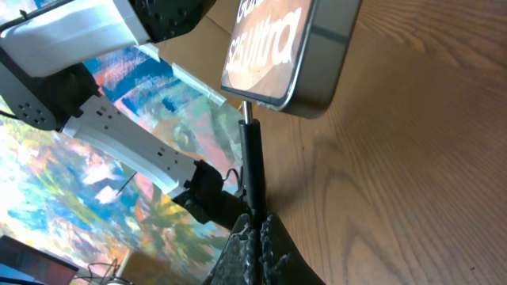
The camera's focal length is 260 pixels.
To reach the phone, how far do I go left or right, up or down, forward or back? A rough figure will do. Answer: Move the gripper 1 cm to the right, 6 cm up and 3 cm back.
